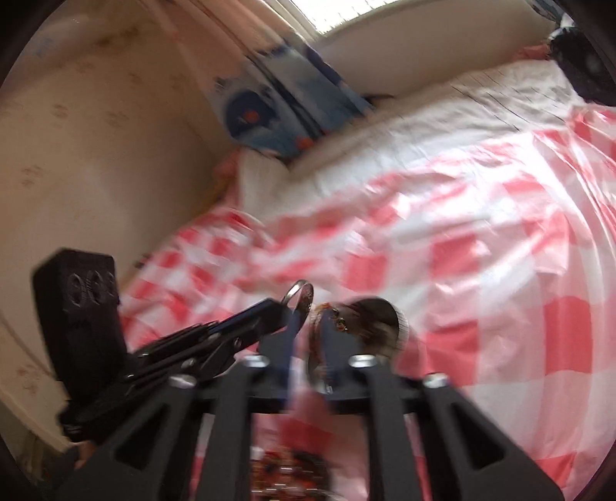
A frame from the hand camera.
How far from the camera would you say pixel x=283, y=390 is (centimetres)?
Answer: ~6.9cm
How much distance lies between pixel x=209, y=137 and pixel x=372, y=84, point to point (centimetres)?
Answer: ~87.0cm
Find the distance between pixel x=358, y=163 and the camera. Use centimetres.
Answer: ~59.0cm
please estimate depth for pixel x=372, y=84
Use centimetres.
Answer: ~73.3cm
